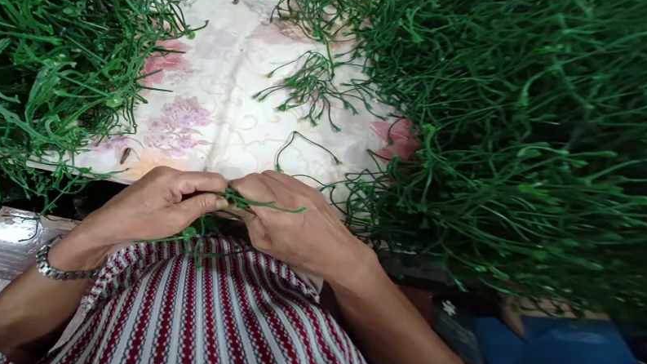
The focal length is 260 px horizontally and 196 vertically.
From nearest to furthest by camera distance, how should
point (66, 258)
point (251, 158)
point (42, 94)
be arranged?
point (42, 94), point (66, 258), point (251, 158)

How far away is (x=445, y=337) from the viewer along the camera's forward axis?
90.0cm

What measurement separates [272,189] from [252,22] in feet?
1.038

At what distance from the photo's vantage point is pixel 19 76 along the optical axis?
0.339 ft

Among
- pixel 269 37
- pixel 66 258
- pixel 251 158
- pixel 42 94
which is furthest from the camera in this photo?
pixel 269 37

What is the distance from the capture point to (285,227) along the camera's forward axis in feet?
0.650

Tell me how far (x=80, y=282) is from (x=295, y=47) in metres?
0.421

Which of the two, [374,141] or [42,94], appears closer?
[42,94]

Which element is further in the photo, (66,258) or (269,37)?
(269,37)

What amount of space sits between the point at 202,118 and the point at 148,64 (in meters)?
0.114

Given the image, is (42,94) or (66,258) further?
(66,258)

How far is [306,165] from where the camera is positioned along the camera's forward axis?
0.317 m

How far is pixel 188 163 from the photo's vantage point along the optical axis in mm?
251

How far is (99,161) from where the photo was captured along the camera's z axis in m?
0.202

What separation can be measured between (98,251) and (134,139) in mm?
150

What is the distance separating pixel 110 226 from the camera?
0.477 ft

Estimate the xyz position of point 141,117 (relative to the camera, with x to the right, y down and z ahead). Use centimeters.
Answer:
(-18.7, -9.1, 22.9)

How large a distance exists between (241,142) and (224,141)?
2.1cm

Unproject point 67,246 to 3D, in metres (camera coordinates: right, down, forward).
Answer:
(-0.175, 0.070, 0.142)

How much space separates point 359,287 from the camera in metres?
0.240

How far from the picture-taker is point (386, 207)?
32.9 cm

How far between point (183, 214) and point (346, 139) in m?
0.237

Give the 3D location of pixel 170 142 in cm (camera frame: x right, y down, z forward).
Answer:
(-15.4, -5.4, 24.3)
